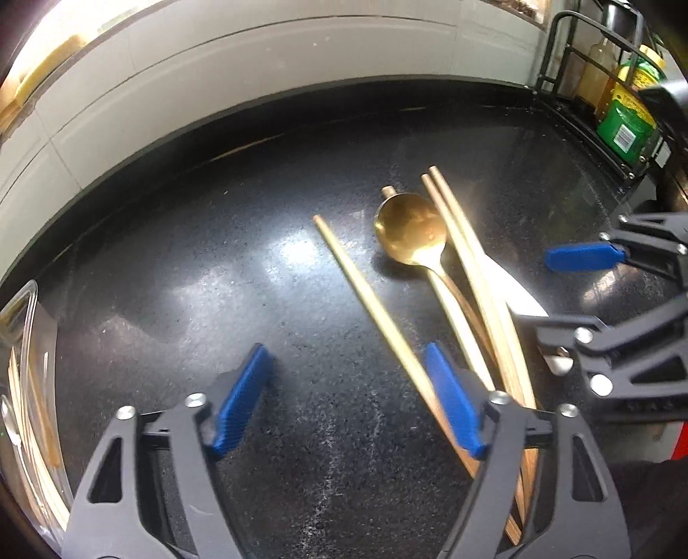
what's the real distance the point at (548, 215) to the point at (304, 393)
225 mm.
How far is the point at (199, 259) located from the point at (428, 429)?
163 mm.
Please tell me the depth of the point at (428, 429) as seen from the camera.
102 mm.
Which one is farther, camera-wise: the point at (508, 103) or the point at (199, 259)?
The point at (508, 103).
Tell me the distance from the viewpoint to the point at (314, 235).
158 mm.
Measure the straight-line distance from the point at (314, 235) to the point at (508, 103).
392 mm.
Please identify which of the point at (548, 215) and the point at (304, 393) is nearest the camera.
The point at (304, 393).
